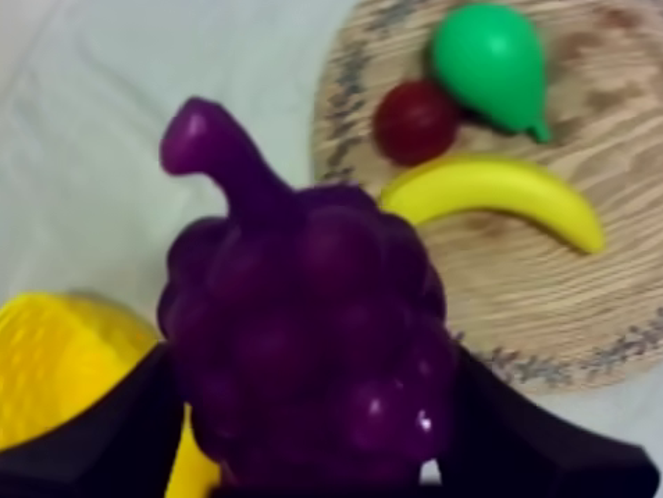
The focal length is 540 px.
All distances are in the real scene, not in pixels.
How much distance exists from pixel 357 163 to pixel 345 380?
10.52 inches

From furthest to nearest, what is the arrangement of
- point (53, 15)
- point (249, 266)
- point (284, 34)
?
point (53, 15)
point (284, 34)
point (249, 266)

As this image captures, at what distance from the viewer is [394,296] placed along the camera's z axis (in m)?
0.10

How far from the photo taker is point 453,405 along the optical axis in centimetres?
11.2

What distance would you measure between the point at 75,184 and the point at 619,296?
425mm

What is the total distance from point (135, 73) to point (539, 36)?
0.997 ft

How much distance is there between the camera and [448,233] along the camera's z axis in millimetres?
355

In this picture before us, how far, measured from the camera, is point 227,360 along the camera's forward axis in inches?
4.08

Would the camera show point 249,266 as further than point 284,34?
No

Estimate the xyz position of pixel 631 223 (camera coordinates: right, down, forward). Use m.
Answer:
(0.208, -0.017, 0.329)

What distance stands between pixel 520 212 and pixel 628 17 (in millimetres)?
169

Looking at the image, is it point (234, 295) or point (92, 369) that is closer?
point (234, 295)

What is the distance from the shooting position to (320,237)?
10.0 centimetres

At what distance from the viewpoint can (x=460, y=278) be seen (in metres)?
0.35

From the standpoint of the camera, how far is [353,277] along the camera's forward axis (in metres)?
0.10

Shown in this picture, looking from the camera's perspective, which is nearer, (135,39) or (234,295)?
(234,295)

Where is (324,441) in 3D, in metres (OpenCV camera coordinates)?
(-0.001, 0.039, 0.104)

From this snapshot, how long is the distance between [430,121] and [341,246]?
234mm

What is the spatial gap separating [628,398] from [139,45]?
45.9 cm

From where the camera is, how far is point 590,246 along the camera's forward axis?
1.049 feet

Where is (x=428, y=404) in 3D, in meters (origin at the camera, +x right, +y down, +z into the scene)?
(0.020, 0.032, 0.107)

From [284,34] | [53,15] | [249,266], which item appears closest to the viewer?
[249,266]

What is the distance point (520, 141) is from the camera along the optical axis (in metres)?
0.34
